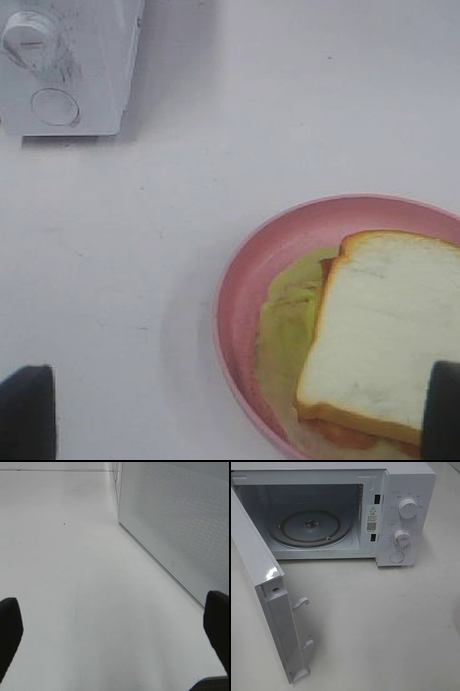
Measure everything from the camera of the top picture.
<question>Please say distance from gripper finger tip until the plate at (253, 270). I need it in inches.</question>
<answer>approximately 12.0 in</answer>
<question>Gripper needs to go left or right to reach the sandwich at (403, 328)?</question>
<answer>right</answer>
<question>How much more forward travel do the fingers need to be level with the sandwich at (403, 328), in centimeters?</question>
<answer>approximately 21.4 cm</answer>
